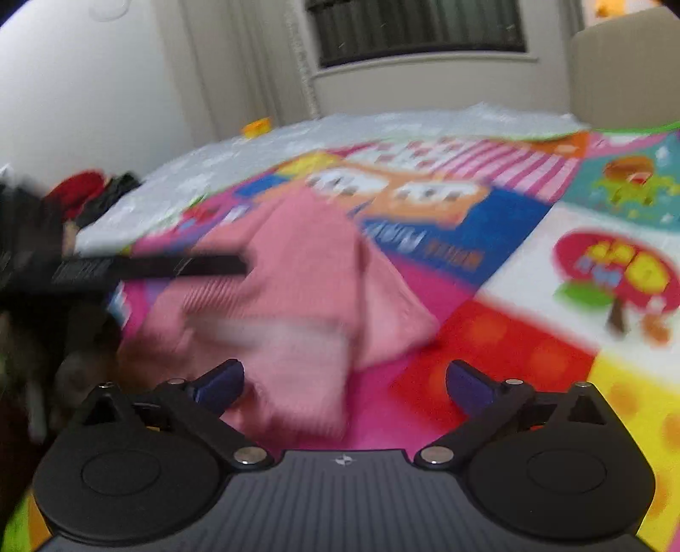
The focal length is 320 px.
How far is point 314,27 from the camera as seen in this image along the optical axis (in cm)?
165.5

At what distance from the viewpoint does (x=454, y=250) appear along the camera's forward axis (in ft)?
0.81

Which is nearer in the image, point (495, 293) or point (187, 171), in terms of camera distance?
point (495, 293)

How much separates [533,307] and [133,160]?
74.11 inches

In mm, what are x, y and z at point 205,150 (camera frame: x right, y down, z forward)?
(-640, -639, 1277)

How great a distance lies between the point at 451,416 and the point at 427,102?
6.558ft

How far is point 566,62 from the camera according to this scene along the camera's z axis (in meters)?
1.07

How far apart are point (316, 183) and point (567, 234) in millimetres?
345

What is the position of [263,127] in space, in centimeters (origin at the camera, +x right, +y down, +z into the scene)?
(-33.0, -66.2, 115.7)

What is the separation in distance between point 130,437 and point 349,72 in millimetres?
2234

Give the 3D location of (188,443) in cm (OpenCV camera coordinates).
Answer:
(-3.3, 3.4, 5.6)

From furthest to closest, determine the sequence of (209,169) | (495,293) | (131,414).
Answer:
(209,169), (495,293), (131,414)

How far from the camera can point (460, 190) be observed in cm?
33.9

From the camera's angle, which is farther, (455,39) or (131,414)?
(455,39)

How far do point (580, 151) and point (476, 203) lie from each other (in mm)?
296

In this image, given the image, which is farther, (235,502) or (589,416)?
(589,416)

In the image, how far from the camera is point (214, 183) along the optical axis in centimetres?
64.5

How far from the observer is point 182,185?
76.6cm

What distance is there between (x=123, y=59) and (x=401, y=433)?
2067 mm

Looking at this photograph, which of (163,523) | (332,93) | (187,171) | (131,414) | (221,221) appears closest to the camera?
(163,523)

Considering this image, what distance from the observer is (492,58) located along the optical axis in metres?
1.31

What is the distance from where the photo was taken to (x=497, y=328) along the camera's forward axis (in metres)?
0.17

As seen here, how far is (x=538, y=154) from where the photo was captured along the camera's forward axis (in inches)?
15.98
